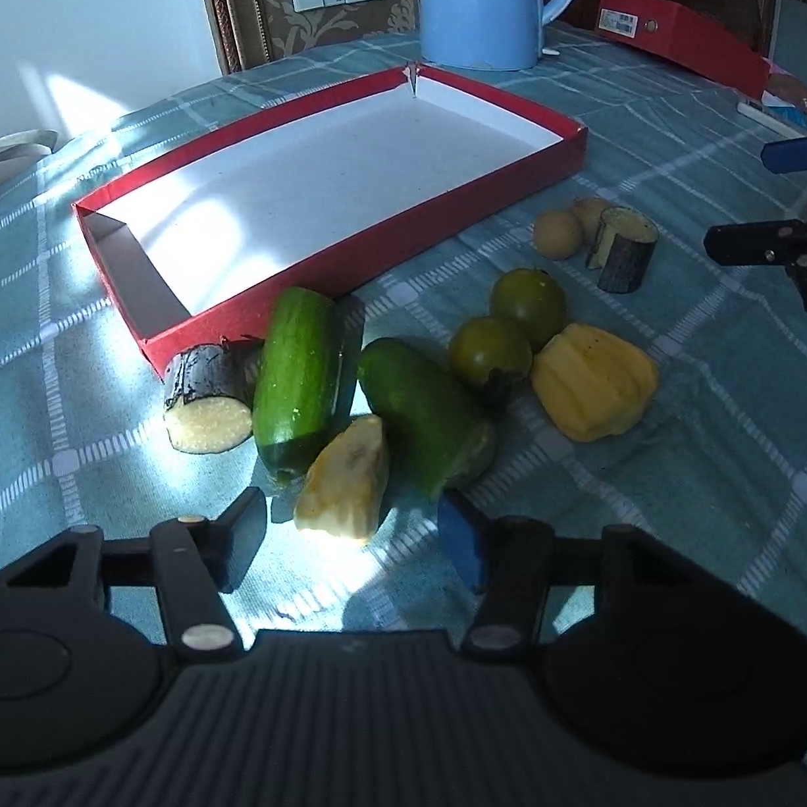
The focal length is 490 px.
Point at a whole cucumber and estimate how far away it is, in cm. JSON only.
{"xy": [442, 439], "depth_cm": 15.7}
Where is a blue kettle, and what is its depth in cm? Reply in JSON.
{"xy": [483, 11], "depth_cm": 42.4}
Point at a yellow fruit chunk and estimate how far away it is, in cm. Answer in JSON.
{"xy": [592, 380], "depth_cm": 17.2}
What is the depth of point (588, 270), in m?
0.242
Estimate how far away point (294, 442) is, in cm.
17.0
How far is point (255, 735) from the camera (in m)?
0.042
